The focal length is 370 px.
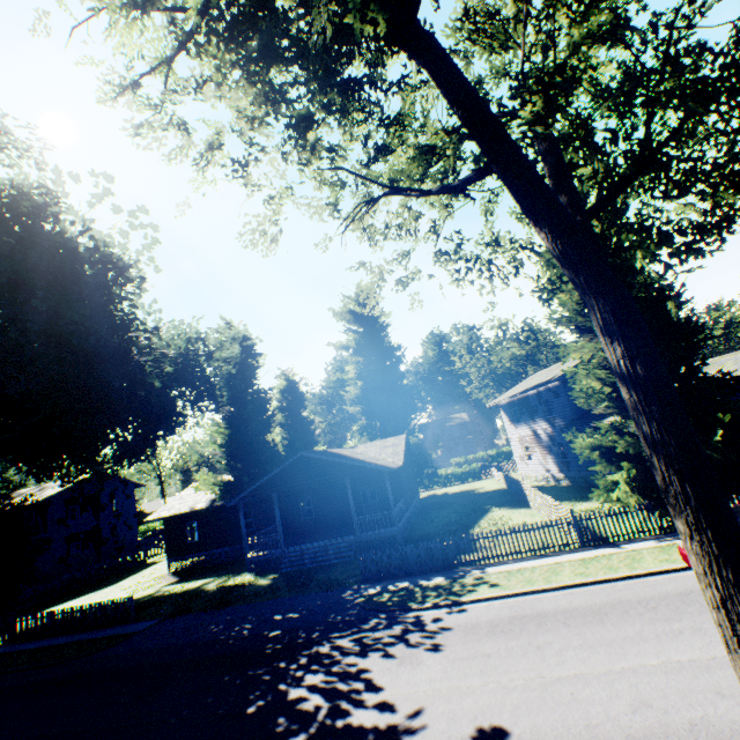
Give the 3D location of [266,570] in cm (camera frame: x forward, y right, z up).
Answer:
(2336, -653, -1267)

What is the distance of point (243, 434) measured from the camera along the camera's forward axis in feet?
104

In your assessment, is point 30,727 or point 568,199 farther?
point 30,727

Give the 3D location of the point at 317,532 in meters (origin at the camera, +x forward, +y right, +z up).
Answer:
(27.22, -3.87, -11.95)

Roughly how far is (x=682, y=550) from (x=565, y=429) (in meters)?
16.3

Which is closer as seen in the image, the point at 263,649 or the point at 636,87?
the point at 636,87

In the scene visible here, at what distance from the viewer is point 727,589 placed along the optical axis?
3.21 metres

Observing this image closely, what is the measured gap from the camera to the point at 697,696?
666 centimetres

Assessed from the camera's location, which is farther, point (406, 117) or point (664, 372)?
point (406, 117)

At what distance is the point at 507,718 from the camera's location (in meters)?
7.14

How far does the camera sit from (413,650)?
33.8 ft

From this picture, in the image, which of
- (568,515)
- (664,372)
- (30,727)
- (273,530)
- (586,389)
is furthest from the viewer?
(273,530)

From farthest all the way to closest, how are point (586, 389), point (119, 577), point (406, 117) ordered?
point (119, 577)
point (586, 389)
point (406, 117)

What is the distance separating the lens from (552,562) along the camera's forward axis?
46.2 ft

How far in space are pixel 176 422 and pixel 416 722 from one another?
29617mm

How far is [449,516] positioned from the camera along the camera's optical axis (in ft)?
90.4

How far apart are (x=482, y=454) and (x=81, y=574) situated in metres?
53.6

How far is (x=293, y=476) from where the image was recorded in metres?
24.1

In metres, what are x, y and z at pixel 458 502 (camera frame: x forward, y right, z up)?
(32.66, 7.81, -11.68)

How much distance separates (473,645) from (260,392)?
2826 centimetres

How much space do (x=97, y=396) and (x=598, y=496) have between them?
27.2 meters

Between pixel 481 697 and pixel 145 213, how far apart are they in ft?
111

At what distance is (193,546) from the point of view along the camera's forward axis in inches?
1176
